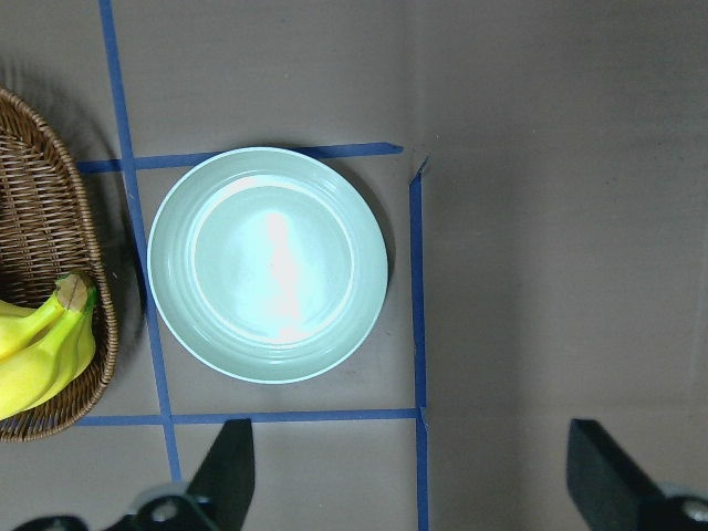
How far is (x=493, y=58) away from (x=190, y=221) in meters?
0.276

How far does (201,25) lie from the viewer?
1.321ft

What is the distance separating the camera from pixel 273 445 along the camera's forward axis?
1.628 ft

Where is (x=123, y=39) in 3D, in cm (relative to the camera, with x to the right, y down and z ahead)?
(-19.0, -17.9, 40.7)

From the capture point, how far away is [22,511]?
529 mm

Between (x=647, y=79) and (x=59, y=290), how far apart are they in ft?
1.566

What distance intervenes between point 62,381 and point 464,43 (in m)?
0.411

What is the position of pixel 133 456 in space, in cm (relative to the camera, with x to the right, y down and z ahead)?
(-22.6, 18.8, 50.6)

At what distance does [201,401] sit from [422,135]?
1.031 ft

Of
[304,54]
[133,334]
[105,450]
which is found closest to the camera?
[304,54]

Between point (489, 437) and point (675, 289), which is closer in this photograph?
point (675, 289)

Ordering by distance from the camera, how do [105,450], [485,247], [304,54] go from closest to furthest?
[304,54] → [485,247] → [105,450]

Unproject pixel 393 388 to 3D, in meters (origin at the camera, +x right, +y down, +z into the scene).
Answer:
(0.027, 0.114, 0.475)

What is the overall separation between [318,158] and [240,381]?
217 millimetres

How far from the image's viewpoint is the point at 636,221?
42.8cm

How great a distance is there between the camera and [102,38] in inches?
16.06

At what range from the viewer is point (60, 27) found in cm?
40.7

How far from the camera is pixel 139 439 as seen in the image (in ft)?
1.644

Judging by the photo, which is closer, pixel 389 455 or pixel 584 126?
pixel 584 126

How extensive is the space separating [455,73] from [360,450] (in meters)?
0.347

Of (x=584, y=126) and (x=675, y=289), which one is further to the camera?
(x=675, y=289)

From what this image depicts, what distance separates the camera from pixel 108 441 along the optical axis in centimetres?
50.3

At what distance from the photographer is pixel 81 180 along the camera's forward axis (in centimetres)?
39.5
